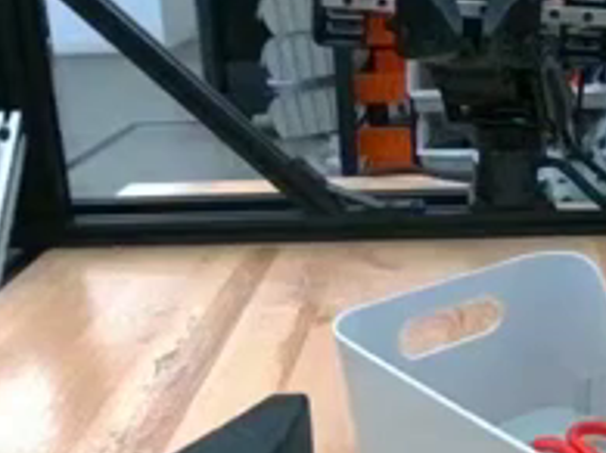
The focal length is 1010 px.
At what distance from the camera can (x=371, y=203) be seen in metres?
0.771

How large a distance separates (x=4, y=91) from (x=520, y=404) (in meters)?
0.475

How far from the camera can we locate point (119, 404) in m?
0.538

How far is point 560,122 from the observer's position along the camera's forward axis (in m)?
0.723

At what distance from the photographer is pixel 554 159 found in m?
0.751

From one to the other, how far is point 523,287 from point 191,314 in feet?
0.859

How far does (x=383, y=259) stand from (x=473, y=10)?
213mm

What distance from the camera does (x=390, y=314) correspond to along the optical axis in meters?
0.427

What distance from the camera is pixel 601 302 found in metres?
0.448

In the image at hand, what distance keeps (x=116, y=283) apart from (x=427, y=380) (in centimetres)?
33.1

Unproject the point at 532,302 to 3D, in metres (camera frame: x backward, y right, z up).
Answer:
(-0.461, 0.109, -0.036)

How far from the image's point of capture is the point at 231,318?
2.107 ft

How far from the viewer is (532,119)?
0.723 meters

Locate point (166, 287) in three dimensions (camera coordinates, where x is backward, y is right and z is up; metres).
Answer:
(-0.703, -0.089, -0.042)

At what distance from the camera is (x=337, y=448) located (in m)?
0.473

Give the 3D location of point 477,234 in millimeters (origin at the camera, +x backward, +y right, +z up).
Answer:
(-742, 132, -6)
